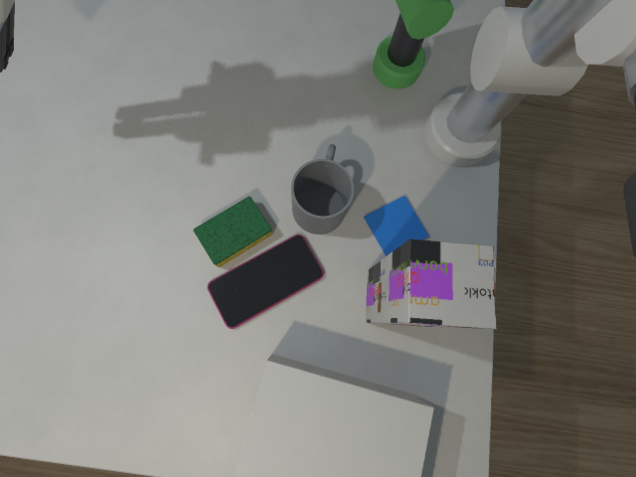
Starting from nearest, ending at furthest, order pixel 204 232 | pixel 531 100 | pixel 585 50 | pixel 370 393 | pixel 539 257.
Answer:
1. pixel 585 50
2. pixel 370 393
3. pixel 204 232
4. pixel 539 257
5. pixel 531 100

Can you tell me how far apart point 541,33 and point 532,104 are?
3.868ft

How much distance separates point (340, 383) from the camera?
399 millimetres

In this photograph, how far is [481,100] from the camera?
0.44 m

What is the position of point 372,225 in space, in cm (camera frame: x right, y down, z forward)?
(7.6, -1.9, 51.9)

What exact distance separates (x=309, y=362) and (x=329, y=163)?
10.05 inches

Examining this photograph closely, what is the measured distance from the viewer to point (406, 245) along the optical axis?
1.064 feet

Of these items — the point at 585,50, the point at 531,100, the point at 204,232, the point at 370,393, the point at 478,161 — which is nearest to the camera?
the point at 585,50

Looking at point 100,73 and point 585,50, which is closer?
point 585,50

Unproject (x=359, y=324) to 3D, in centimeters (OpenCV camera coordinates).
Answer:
(5.5, 11.5, 49.4)

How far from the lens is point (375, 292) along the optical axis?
1.462ft

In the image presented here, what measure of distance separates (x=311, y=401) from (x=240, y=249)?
20.6 centimetres

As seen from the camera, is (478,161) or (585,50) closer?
(585,50)

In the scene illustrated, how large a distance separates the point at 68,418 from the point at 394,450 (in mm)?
388

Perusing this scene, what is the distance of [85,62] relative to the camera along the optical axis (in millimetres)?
558

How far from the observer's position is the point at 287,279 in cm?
49.4

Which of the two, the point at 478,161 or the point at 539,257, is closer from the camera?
the point at 478,161

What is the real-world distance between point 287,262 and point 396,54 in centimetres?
33.3

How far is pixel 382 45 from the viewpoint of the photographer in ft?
1.81

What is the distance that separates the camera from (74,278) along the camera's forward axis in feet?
1.60

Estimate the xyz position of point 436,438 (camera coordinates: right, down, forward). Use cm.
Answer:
(15.0, 25.3, 46.8)

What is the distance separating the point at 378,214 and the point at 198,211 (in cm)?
25.2

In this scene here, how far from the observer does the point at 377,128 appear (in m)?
0.56
